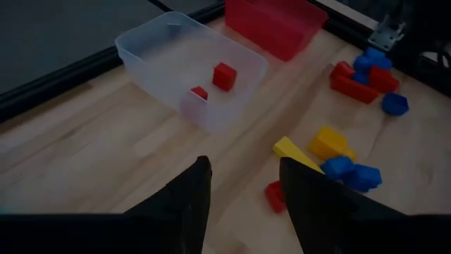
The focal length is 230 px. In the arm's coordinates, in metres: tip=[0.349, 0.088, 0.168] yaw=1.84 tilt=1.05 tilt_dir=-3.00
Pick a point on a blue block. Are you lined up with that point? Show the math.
Blue block: at (395, 103)
Where the gripper would land if lowered vertically: (204, 247)
Gap right in the picture ≈ 0.317 m
Gap up in the picture ≈ 0.231 m
Picture right, in the arm's axes = (cos(yaw), sin(yaw)) = (cos(1.84), sin(1.84)) = (-0.266, 0.964)
Picture up, in the arm's axes = (-sin(yaw), cos(yaw)) = (-0.964, -0.266)
Move = gap right × picture right + gap up × picture up = 0.317 × (-0.266, 0.964) + 0.231 × (-0.964, -0.266) = (-0.307, 0.244) m
Target = tip + move = (0.349, 0.088) + (-0.307, 0.244) = (0.042, 0.332) m
Distance to move = √((-0.307)² + 0.244²) = 0.392 m
Lined up (within 0.02 m)? 0.392 ≥ 0.02, so no
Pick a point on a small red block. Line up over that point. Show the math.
Small red block: at (353, 89)
Where the gripper would land if lowered vertically: (204, 247)
Gap right in the picture ≈ 0.248 m
Gap up in the picture ≈ 0.258 m
Picture right, in the arm's axes = (cos(yaw), sin(yaw)) = (cos(1.84), sin(1.84)) = (-0.266, 0.964)
Picture up, in the arm's axes = (-sin(yaw), cos(yaw)) = (-0.964, -0.266)
Move = gap right × picture right + gap up × picture up = 0.248 × (-0.266, 0.964) + 0.258 × (-0.964, -0.266) = (-0.315, 0.170) m
Target = tip + move = (0.349, 0.088) + (-0.315, 0.170) = (0.034, 0.258) m
Distance to move = √((-0.315)² + 0.170²) = 0.358 m
Already lined up (within 0.02 m)? 0.358 ≥ 0.02, so no
